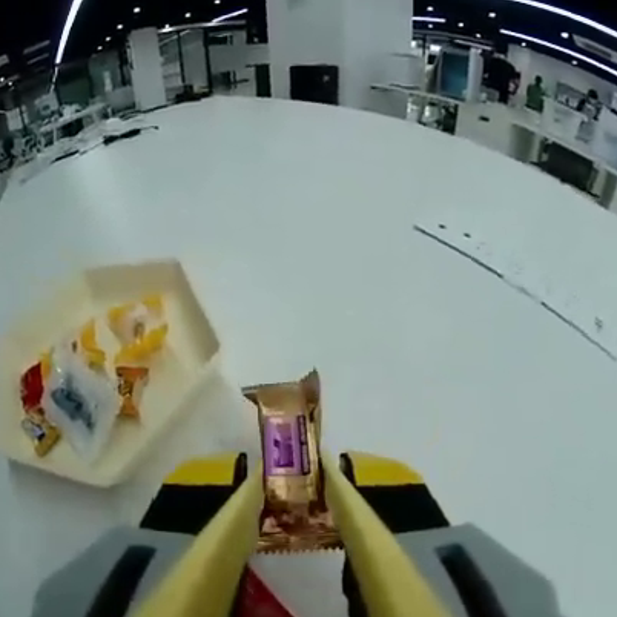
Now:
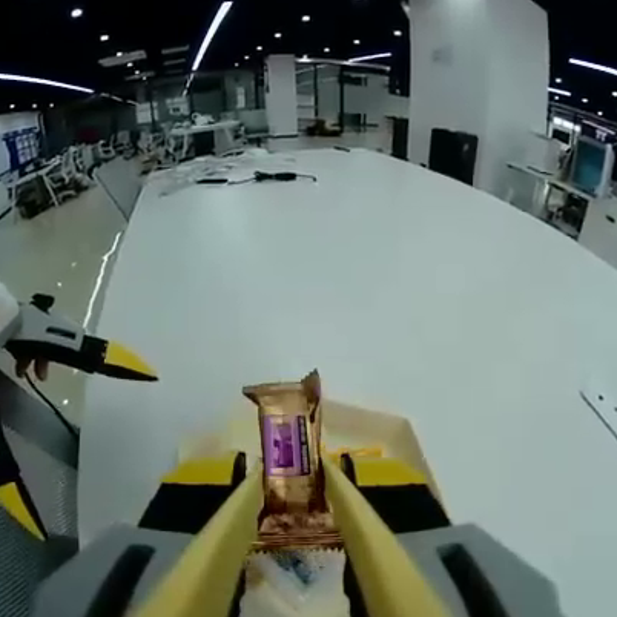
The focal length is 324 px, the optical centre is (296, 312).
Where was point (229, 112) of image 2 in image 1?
[96, 97]
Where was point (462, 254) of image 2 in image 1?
[286, 148]
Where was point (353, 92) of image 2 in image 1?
[219, 52]
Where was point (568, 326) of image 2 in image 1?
[401, 180]
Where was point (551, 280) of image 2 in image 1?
[387, 152]
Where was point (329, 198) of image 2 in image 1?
[166, 139]
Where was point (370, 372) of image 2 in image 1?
[168, 246]
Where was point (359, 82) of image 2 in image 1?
[225, 41]
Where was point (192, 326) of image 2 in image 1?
[31, 262]
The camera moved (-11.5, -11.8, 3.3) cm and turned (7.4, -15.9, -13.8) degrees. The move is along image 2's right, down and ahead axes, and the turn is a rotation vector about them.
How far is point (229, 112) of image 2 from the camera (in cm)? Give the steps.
Match in image 1: (96, 97)
Lens distortion: too large to triangulate
Estimated depth ~ 531.1 cm
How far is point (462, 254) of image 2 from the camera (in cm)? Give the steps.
Match in image 1: (286, 148)
Lens distortion: too large to triangulate
Estimated depth ~ 58.6 cm
